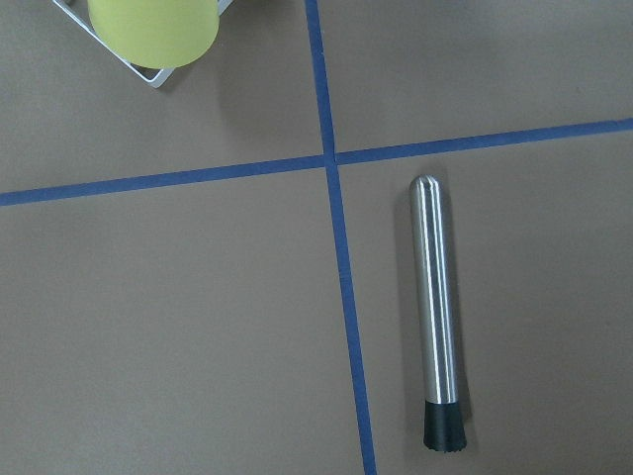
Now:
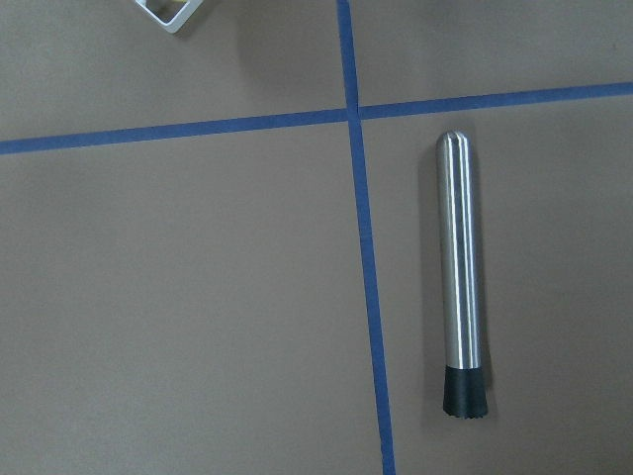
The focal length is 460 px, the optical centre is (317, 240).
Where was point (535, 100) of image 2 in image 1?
[503, 142]
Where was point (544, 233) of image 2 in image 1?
[516, 268]
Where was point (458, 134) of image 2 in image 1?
[430, 178]
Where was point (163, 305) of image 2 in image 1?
[152, 347]
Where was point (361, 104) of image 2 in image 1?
[337, 150]
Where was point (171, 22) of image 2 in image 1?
[155, 78]
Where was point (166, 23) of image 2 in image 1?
[150, 79]
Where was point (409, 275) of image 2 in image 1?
[388, 312]
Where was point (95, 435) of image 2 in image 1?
out of view
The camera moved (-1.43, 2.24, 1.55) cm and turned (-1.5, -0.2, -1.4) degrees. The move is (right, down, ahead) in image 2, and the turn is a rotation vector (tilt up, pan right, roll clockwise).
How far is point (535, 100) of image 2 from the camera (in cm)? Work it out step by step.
Match in image 1: (503, 142)
Lens distortion: small
With the camera's turn undone = (503, 142) rotated by (1.5, 0.2, 1.4) degrees = (508, 134)
Parallax in y = 134 - 100 = 34 px
Pixels from centre = 134 - 240 = -106 px
Depth = (focal length * move down - pixels from centre * move ahead) / parallax = (460 * 2.24 - (-106) * 1.55) / 34 = (1030.4 - (-164.3)) / 34 = 1194.7 / 34 = 35.1 cm
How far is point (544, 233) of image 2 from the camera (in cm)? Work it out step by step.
Match in image 1: (516, 268)
Lens distortion: small
With the camera's turn undone = (516, 268) rotated by (1.5, 0.2, 1.4) degrees = (517, 261)
Parallax in y = 261 - 233 = 28 px
Pixels from centre = 261 - 240 = 21 px
Depth = (focal length * move down - pixels from centre * move ahead) / parallax = (460 * 2.24 - 21 * 1.55) / 28 = (1030.4 - 32.55) / 28 = 997.85 / 28 = 35.6 cm
